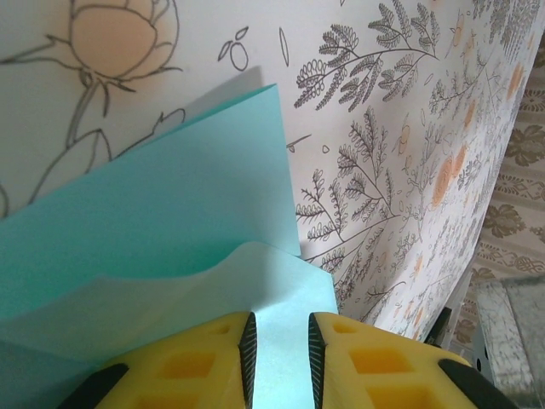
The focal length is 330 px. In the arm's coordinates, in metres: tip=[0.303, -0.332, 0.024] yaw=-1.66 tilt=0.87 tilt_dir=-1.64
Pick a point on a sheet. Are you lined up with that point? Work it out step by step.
Sheet: at (171, 214)
Going straight down, the gripper lands at: (264, 315)
Error right in the picture ~ -0.023 m
Error up in the picture ~ 0.042 m
Picture right, in the arm's axes = (cos(yaw), sin(yaw)) = (cos(-1.66), sin(-1.66)) = (-0.089, -0.996)
Picture up, in the arm's axes = (-sin(yaw), cos(yaw)) = (0.996, -0.089)
Move = error right * picture right + error up * picture up = -0.023 * (-0.089, -0.996) + 0.042 * (0.996, -0.089) = (0.044, 0.019) m
New position = tip + move = (0.303, -0.332) + (0.044, 0.019) = (0.347, -0.313) m
Length of the move = sqrt(0.044**2 + 0.019**2) = 0.048 m
Lined up (within 0.02 m)? 0.048 >= 0.02, so no
